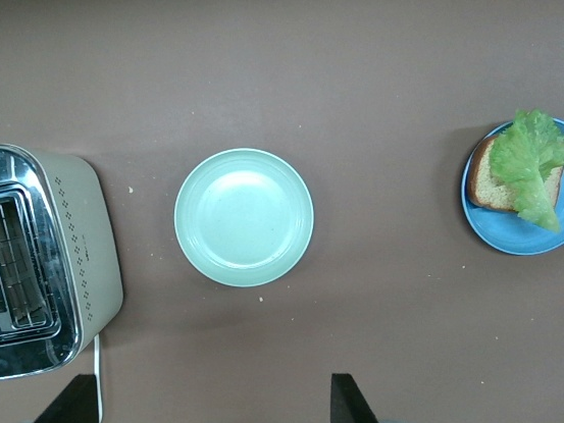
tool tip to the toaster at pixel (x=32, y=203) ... 13 inches
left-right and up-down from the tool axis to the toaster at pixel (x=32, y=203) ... 8 inches to the left, 3 inches up
